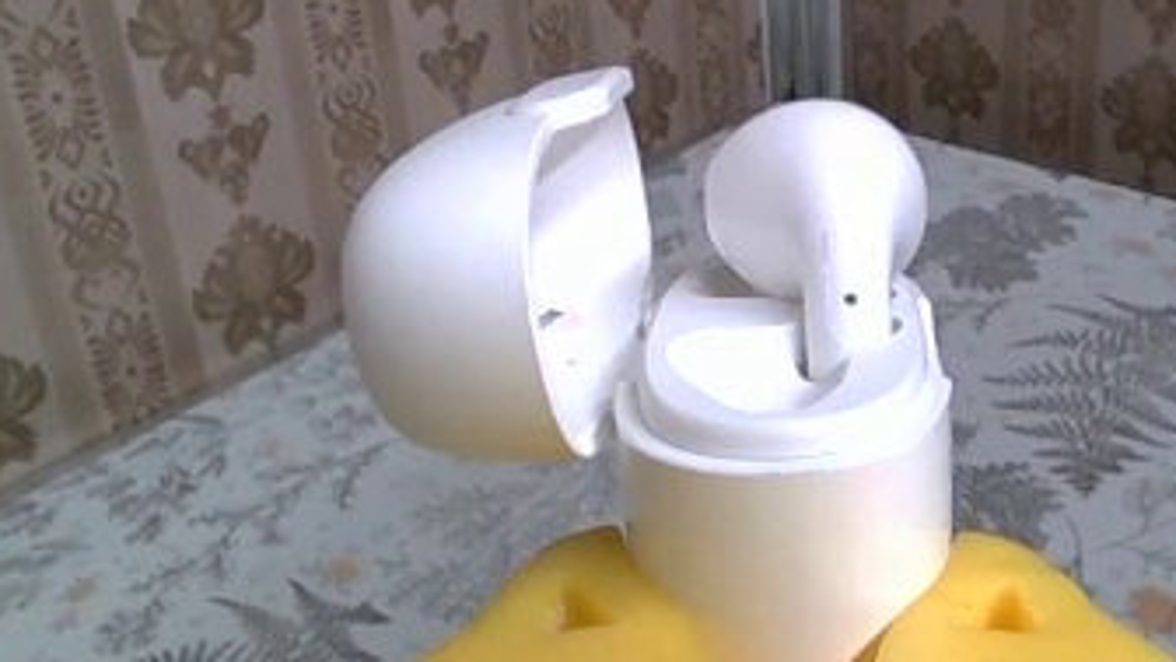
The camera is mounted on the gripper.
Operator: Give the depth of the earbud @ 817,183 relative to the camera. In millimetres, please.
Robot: 91 millimetres
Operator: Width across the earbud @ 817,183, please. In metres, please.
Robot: 0.015 metres
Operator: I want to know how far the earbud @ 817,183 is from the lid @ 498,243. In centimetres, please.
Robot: 2.3 centimetres
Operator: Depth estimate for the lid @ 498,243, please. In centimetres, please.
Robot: 7.7 centimetres
